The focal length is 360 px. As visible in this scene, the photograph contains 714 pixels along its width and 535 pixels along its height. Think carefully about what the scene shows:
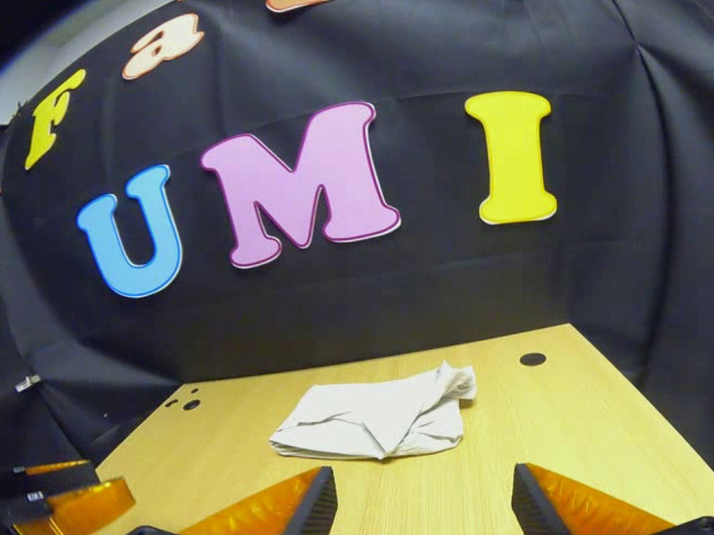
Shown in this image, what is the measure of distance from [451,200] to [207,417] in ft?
2.449

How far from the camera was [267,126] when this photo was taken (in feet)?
2.102

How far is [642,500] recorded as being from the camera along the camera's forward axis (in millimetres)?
198

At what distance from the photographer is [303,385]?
739 millimetres

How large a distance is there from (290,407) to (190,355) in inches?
14.38

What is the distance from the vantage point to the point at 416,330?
2.456 ft

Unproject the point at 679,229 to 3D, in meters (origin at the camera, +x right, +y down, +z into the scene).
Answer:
(0.594, -0.118, 0.454)

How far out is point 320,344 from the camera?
2.584 feet

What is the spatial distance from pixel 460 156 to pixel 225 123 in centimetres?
47.8

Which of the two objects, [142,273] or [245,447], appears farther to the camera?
[142,273]

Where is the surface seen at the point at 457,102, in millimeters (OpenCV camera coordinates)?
(172, -367, 587)

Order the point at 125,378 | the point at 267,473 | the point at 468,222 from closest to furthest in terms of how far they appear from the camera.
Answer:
the point at 267,473 → the point at 468,222 → the point at 125,378

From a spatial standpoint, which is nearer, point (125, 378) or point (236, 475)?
point (236, 475)

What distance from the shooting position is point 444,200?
2.137ft

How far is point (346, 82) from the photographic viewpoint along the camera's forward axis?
601mm

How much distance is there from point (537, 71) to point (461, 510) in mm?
837

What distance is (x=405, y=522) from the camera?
30.5cm

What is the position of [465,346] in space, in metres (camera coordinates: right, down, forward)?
(0.239, 0.197, 0.729)

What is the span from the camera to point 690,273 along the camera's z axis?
0.433 m

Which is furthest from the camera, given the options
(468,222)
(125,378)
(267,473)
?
(125,378)

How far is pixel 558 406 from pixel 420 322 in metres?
0.366

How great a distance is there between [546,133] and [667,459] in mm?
656

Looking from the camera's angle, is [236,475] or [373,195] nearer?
[236,475]
